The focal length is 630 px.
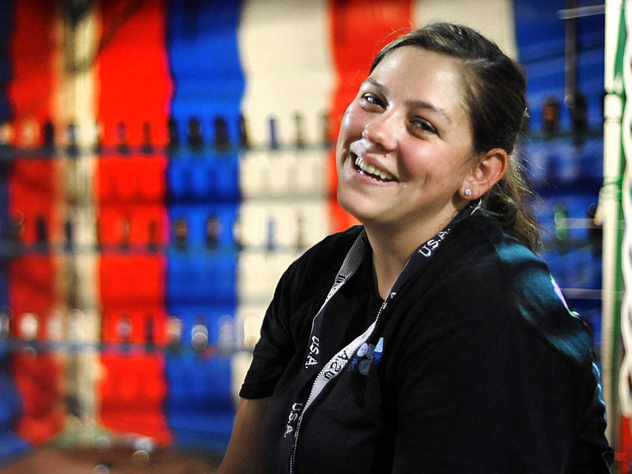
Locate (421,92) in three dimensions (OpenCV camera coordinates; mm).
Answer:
(152, -207, 898)

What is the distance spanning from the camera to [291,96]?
317 centimetres

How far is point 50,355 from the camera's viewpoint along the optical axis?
3.51 metres

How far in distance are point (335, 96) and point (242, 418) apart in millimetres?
2239

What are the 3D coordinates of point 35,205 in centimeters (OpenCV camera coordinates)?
(-152, -17, 345)

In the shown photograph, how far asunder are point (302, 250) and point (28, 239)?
153cm

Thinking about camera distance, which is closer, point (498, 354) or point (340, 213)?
point (498, 354)

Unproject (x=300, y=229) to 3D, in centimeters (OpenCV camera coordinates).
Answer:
(-8, -4, 315)

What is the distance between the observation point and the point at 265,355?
113 cm

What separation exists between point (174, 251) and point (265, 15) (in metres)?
1.28

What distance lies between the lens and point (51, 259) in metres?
3.48

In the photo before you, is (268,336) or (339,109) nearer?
(268,336)

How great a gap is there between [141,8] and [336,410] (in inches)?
120

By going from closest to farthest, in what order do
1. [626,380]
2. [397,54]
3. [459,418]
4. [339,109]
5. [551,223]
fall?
[459,418] < [397,54] < [626,380] < [551,223] < [339,109]

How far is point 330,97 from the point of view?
3.12 metres

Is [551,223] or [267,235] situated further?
[267,235]

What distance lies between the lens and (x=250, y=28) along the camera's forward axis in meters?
3.23

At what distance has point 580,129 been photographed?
8.17 feet

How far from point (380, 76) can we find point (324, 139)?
2.01 m

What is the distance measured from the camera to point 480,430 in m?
0.72

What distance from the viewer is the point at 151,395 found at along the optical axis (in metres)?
3.40

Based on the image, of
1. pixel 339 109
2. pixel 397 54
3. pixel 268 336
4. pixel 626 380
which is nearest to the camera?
pixel 397 54

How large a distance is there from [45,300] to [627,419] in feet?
9.56
